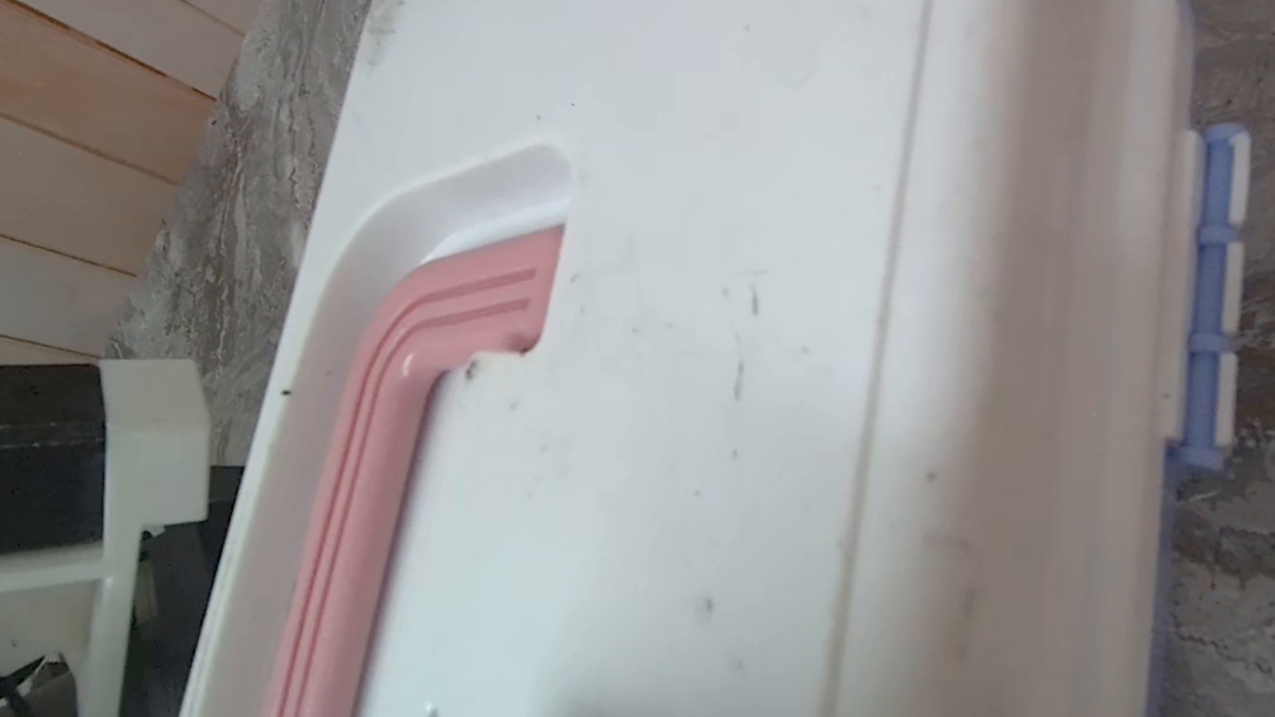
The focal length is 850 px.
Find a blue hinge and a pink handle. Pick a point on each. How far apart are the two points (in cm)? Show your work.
Blue hinge: at (1200, 454), depth ≈ 12.3 cm
Pink handle: at (465, 305), depth ≈ 13.5 cm
Gap across the image ≈ 11.3 cm
Depth gap = 13.5 − 12.3 = 1.2 cm
Straight-line distance = √(gap across the image² + depth gap²) = √(11.3² + 1.2²) = 11.4 cm
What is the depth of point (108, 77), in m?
0.58
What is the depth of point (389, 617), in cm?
13.3
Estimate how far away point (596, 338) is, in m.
0.11
